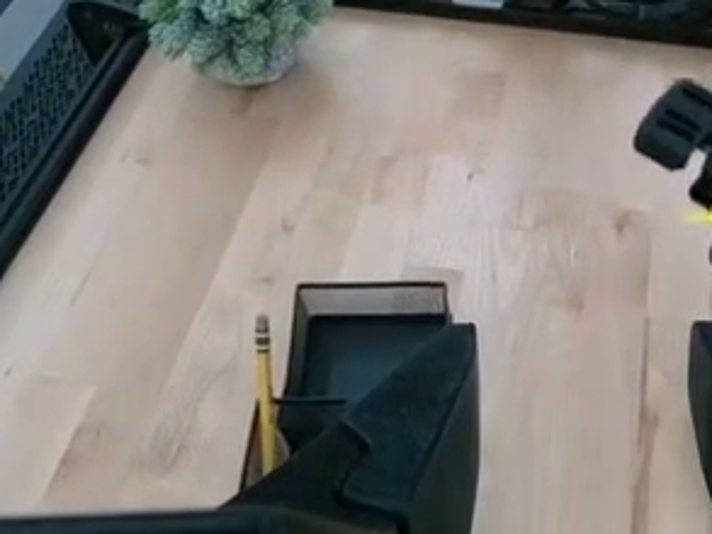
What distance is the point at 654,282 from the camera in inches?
22.63

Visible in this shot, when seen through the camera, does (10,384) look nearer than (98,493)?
No

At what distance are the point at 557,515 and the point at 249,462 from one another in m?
0.20

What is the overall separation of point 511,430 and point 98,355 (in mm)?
300

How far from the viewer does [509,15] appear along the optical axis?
0.74 meters

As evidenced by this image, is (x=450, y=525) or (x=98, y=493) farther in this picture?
(x=98, y=493)

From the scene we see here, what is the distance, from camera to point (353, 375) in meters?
0.58

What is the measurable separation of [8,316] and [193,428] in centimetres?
17.6

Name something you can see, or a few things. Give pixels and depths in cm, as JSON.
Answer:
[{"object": "organizer", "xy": [348, 338], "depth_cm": 59.1}]

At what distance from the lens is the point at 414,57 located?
0.74m

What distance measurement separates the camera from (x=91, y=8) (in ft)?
2.57

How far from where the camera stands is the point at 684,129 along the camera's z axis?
383 millimetres

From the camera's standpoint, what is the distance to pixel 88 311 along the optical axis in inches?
25.04

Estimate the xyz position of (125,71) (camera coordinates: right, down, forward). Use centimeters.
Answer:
(-20.7, -18.1, 76.6)

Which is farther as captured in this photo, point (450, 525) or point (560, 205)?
point (560, 205)

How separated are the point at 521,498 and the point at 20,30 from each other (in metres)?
2.03

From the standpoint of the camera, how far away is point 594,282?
22.97 inches

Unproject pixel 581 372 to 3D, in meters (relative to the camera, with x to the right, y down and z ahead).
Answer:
(0.161, 0.076, 0.547)
